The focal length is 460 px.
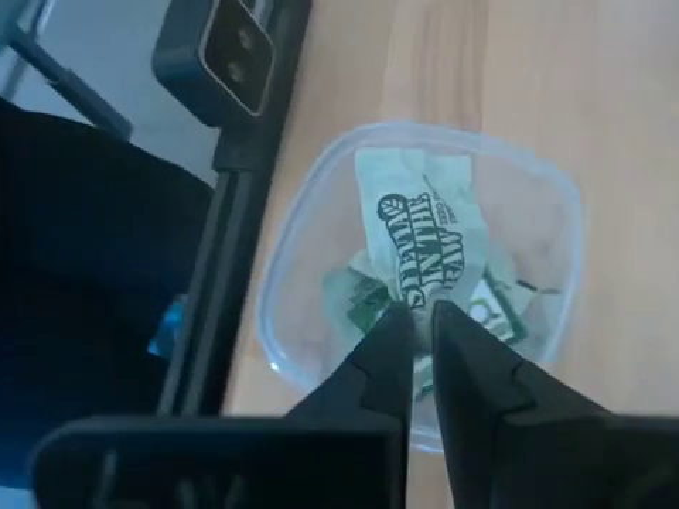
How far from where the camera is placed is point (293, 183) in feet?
0.709

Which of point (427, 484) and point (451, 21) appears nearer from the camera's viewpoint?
point (427, 484)

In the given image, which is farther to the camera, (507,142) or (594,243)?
(507,142)

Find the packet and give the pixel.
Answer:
[419,300]

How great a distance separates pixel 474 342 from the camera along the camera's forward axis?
80 millimetres

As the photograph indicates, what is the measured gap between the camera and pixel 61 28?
5.838 feet

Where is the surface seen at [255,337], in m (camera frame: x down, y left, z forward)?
(0.035, 0.035, 0.198)

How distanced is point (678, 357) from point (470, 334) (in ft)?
0.345

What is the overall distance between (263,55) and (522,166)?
129mm

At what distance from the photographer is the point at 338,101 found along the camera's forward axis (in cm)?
22.3

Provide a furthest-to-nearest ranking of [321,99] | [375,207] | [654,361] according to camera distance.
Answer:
[321,99]
[654,361]
[375,207]

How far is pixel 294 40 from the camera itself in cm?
24.1

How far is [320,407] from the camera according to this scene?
0.198 ft

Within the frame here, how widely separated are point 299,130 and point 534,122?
0.108m

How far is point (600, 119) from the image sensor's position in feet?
0.574

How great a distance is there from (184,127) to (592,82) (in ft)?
4.393

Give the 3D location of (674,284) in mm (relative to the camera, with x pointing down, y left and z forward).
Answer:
(10, -115, 148)

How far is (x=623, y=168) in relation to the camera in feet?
0.545
